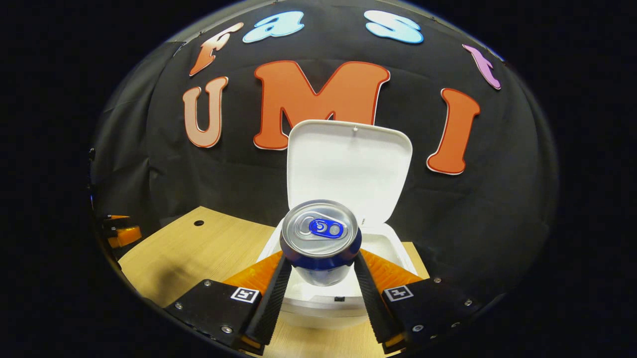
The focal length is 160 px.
Q1. Distance from camera to the point at (301, 101): does it exceed 10 centimeters? Reply YES or NO.
A1. YES

Q2. Distance from camera to the blue pop can near (321, 239): does it exceed 7 centimeters? Reply YES or NO.
A2. YES

Q3. Distance from camera to the white garbage bin near (393, 251): does it exceed 12 centimeters? Reply YES or NO.
A3. YES

Q4. Distance from camera to the point at (387, 251): does it exceed 9.5 centimeters? Reply YES or NO.
A4. YES

Q5. Distance from camera to the point at (298, 97): does it exceed 50 centimeters? Reply YES or NO.
A5. NO

Q6. Distance from camera to the point at (264, 124): does it exceed 62 centimeters? Reply YES or NO.
A6. NO

Q7. In this picture, how far from the camera is the point at (428, 161)? In centimetres, please. Answer in a sentence.
A7. The point at (428, 161) sits 36.0 centimeters from the camera.

Q8. what is distance of the point at (249, 134) to the camera
In centimetres, please. Answer in a sentence.
A8. The photo places the point at (249, 134) at a depth of 42.5 centimeters.

